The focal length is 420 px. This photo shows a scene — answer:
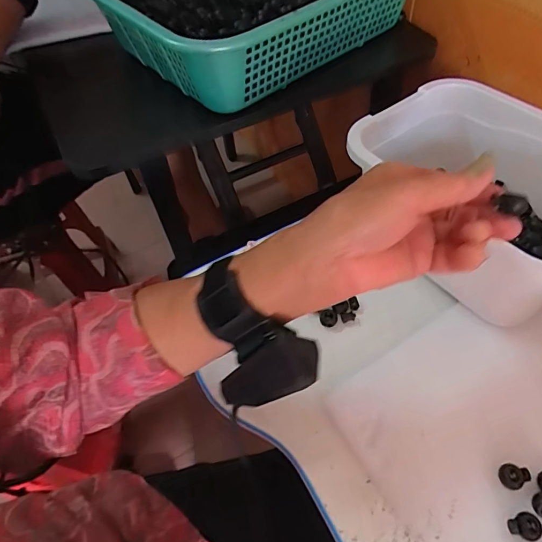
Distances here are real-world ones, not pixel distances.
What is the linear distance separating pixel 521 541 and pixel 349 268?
0.243m

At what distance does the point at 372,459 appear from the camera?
35.9 cm

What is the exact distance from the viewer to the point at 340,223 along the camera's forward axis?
24.4 centimetres

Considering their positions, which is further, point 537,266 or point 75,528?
point 75,528

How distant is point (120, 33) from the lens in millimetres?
504

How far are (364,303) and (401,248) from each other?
0.176m

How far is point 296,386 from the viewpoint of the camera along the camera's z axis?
0.269 meters

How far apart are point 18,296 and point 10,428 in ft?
0.280

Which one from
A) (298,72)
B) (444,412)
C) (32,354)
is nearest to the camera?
(32,354)

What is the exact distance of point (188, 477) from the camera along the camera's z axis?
479mm

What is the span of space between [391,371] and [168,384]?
19.7 centimetres

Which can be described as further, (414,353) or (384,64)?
(384,64)

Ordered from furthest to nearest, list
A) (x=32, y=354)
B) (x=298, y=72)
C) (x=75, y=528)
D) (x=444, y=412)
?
(x=298, y=72) > (x=75, y=528) > (x=444, y=412) > (x=32, y=354)

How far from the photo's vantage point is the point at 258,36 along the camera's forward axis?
1.252ft

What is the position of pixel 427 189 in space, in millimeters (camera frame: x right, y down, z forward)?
(94, -49, 245)

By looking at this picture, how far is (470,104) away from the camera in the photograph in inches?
17.50

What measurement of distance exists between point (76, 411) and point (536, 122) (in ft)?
1.619

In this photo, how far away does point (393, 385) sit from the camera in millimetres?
383

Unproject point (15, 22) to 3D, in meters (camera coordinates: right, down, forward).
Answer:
(-0.340, -0.333, 0.557)

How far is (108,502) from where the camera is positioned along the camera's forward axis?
1.462 feet

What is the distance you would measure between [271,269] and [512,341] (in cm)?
27.3

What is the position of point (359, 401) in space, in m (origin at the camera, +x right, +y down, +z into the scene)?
(0.079, 0.115, 0.380)

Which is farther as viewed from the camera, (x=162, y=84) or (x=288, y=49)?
(x=162, y=84)
